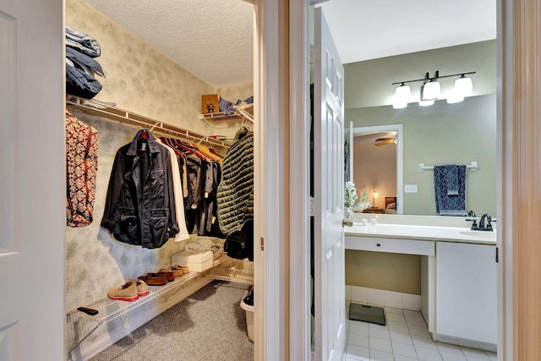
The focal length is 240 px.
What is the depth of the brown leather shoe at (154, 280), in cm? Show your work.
Edge pixels: (137, 278), (167, 280)
Real span across the line of sight ≈ 25.7 cm
Span in pixels = √((167 - 137)² + (280 - 278)²) = 30 px
Depth = focal length · real span / span in pixels = 240 · 25.7 / 30 = 205.6 cm
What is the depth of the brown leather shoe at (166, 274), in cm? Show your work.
Edge pixels: (161, 268), (174, 280)
Real span across the line of sight ≈ 15.8 cm
Span in pixels = √((174 - 161)² + (280 - 268)²) = 18 px
Depth = focal length · real span / span in pixels = 240 · 15.8 / 18 = 210.7 cm
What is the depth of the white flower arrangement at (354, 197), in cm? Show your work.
Edge pixels: (345, 182), (367, 208)
Real span across the line of sight ≈ 35.1 cm
Span in pixels = √((367 - 345)² + (208 - 182)²) = 34 px
Depth = focal length · real span / span in pixels = 240 · 35.1 / 34 = 247.8 cm
